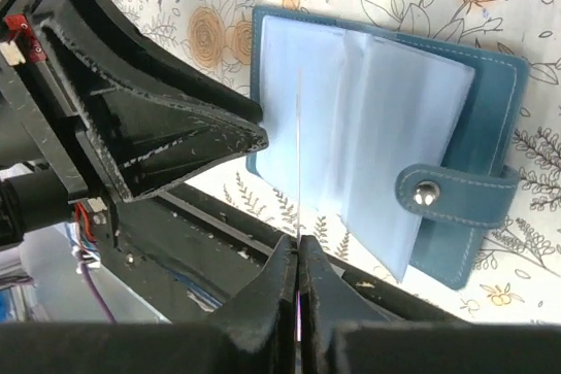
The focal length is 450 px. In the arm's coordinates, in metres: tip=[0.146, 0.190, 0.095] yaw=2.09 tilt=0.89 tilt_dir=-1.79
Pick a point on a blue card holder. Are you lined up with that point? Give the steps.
Blue card holder: pixel (469, 184)
Going straight down, the gripper lands at: (430, 180)
Offset right in the image ≈ 0.032 m
Offset up in the image ≈ 0.014 m
Image right, in the arm's axes = (cos(yaw), sin(yaw)) = (cos(2.09), sin(2.09)) = (-0.496, 0.868)
Image up, in the arm's axes = (-sin(yaw), cos(yaw)) = (-0.868, -0.496)
Move = offset right × image right + offset up × image up = 0.032 × (-0.496, 0.868) + 0.014 × (-0.868, -0.496) = (-0.028, 0.021) m
Goal = tip + move = (0.146, 0.190) + (-0.028, 0.021) = (0.118, 0.211) m
Distance to move = √((-0.028)² + 0.021²) = 0.035 m
Lined up (within 0.02 m)? 0.035 ≥ 0.02, so no
